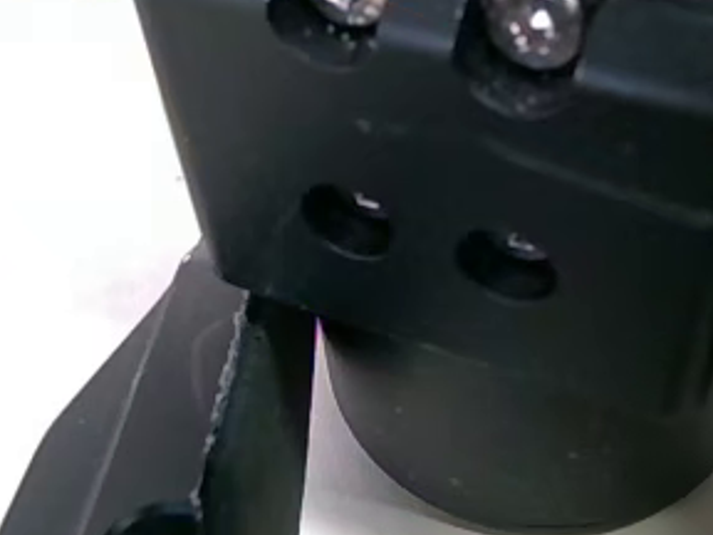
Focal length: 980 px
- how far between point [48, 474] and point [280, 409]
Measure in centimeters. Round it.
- 2 centimeters
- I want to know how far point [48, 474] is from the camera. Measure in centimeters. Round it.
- 7 centimeters
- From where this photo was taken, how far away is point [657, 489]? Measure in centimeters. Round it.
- 8 centimeters
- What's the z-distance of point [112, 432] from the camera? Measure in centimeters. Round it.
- 7 centimeters
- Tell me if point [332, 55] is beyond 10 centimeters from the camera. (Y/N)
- N
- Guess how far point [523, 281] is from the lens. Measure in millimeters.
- 58 millimeters
